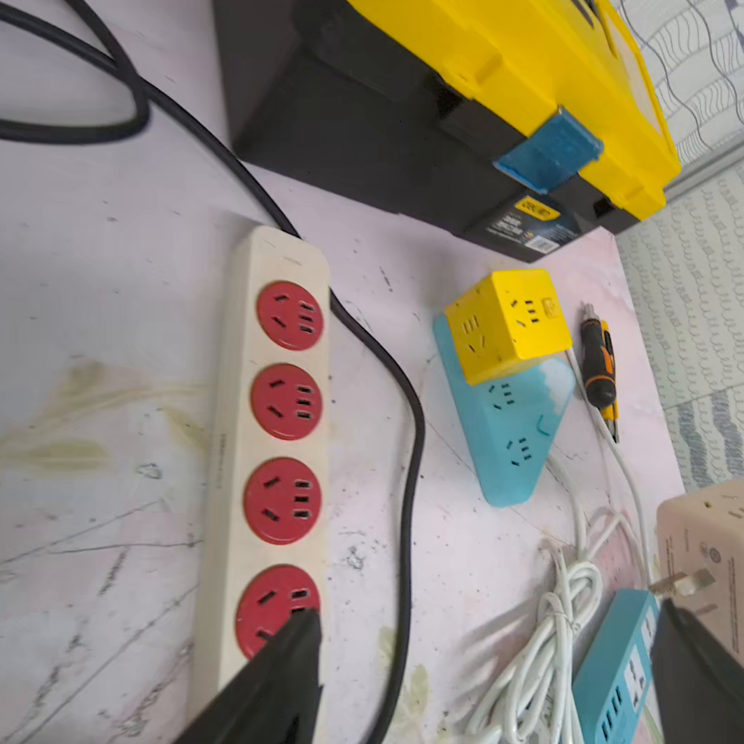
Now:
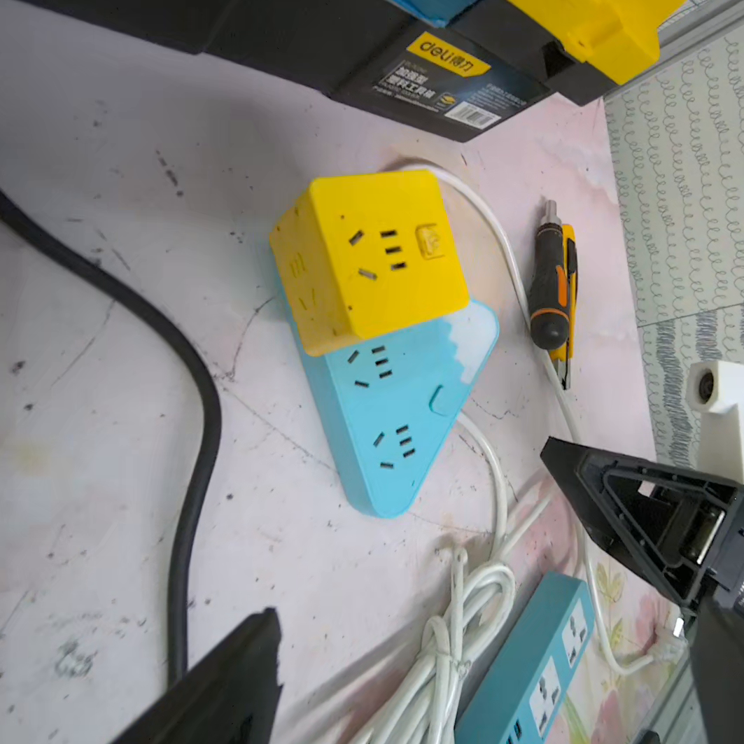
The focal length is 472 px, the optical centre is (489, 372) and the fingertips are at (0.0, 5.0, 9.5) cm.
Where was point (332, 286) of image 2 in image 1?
[502, 330]
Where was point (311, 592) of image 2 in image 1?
[468, 555]
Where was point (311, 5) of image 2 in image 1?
[468, 184]
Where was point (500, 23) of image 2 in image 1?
[573, 190]
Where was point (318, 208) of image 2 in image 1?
[496, 286]
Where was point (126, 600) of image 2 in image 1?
[376, 529]
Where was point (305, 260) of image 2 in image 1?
[479, 319]
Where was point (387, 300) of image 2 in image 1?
[530, 339]
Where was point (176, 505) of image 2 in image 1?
[402, 474]
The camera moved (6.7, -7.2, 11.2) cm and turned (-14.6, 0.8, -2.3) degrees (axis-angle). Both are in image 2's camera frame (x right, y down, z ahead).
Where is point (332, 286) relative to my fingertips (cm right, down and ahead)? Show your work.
Match in image 1: (502, 330)
Lens distortion: small
With the camera's turn undone = (502, 330) rotated by (14.6, -0.8, 2.3) degrees = (500, 204)
Disparity in x = 500 - 332 = 168 px
Pixels from centre = 500 - 489 = 11 px
Depth = (focal length × move right - pixels from centre × move ahead) / disparity = (472 × 6.7 - 11 × 11.2) / 168 = (3162.4 - 123.2) / 168 = 3039.2 / 168 = 18.1 cm
Right of the camera ≈ -6.1 cm
Down from the camera ≈ -3.1 cm
From the fingertips = (right, down, depth) - fingertips = (-6.1, -3.1, 18.1) - (0.0, 5.0, 9.5) = (-6.1, -8.1, 8.6) cm
If I closed now, would that point be between the fingertips? no
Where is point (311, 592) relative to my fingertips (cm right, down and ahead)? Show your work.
Match in image 1: (468, 555)
Lens distortion: small
With the camera's turn undone = (468, 555) rotated by (14.6, -0.8, 2.3) degrees = (458, 426)
Disparity in y = 426 - 592 = -166 px
Pixels from centre = 426 - 372 = 54 px
Depth = (focal length × move down - pixels from centre × move ahead) / disparity = (472 × (-7.2) - 54 × 11.2) / (-166) = (-3398.4 - 604.8) / (-166) = -4003.2 / (-166) = 24.1 cm
Right of the camera ≈ -9.1 cm
Down from the camera ≈ 10.5 cm
From the fingertips = (right, down, depth) - fingertips = (-9.1, 10.5, 24.1) - (0.0, 5.0, 9.5) = (-9.1, 5.5, 14.6) cm
If I closed now, would that point be between the fingertips? no
